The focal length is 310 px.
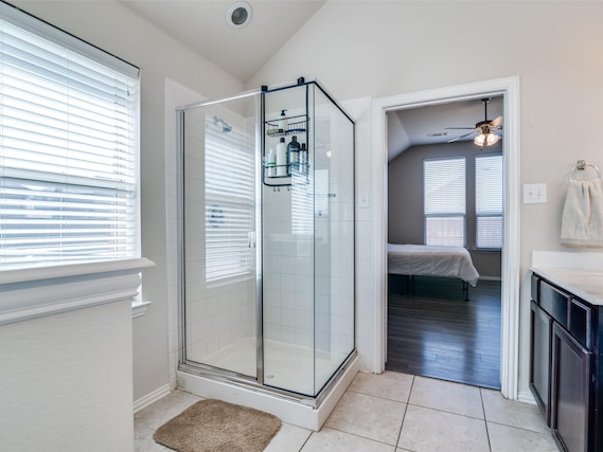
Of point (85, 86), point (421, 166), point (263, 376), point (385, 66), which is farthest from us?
point (421, 166)

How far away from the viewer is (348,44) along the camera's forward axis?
2.47m

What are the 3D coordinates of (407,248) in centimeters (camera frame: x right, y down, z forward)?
(180, 38, 527)

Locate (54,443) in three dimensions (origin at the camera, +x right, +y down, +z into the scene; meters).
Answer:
(-0.47, 0.42, 0.60)

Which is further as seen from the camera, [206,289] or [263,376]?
[206,289]

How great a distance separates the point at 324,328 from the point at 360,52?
7.08ft

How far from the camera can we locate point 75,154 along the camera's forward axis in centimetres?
163

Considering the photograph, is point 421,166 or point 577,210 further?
point 421,166

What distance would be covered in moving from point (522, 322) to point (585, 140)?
119 centimetres

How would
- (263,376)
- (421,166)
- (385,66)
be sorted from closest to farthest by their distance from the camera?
(263,376) → (385,66) → (421,166)

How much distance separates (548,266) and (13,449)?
8.18 ft

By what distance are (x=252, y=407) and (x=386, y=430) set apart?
0.80 m

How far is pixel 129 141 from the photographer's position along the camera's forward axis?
1903mm

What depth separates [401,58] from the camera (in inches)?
91.0

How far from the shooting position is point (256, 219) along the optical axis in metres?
2.13

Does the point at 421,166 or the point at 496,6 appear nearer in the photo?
the point at 496,6

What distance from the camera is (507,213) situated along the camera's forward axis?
6.72 ft

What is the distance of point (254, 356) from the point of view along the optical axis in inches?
94.1

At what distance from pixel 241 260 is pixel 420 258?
3.07 m

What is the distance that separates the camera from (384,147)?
242cm

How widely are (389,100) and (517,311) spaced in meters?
1.72

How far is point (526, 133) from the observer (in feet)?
6.52

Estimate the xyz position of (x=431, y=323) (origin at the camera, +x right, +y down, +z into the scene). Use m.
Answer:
(1.47, 1.10, 3.49)
